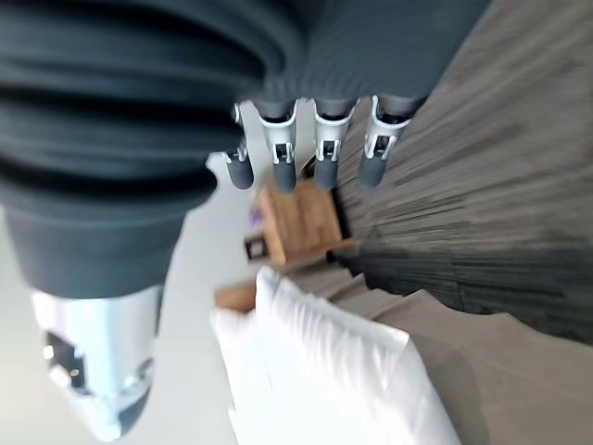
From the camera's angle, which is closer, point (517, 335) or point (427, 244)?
point (517, 335)

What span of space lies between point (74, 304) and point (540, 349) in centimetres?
54.7

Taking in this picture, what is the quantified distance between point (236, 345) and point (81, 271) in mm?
1196

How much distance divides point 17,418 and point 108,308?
1.615 meters

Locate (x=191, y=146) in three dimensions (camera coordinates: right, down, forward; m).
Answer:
(-0.020, -0.019, 0.062)

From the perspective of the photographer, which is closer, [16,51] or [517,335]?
[16,51]

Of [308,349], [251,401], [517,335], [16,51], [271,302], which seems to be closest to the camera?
[16,51]

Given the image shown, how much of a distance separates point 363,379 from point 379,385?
3.1 centimetres

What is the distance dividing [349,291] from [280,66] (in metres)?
0.817

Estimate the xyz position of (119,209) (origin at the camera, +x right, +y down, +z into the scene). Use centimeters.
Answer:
(-3.7, -0.6, 6.5)

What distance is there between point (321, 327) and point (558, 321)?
498mm

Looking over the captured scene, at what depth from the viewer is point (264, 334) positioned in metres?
0.865

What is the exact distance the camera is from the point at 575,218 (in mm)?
537

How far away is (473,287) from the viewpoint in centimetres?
78.6

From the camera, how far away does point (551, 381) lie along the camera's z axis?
34.9cm

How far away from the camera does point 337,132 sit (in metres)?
0.133

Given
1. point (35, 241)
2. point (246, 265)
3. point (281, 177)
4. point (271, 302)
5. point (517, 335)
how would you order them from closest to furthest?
point (35, 241) → point (281, 177) → point (517, 335) → point (271, 302) → point (246, 265)

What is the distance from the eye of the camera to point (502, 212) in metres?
0.661

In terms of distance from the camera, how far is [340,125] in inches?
5.11

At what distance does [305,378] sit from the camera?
569mm

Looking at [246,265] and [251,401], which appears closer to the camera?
[251,401]

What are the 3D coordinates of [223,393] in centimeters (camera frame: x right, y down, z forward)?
(-27.6, 71.5, 133.4)

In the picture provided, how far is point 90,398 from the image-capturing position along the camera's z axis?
0.153 metres
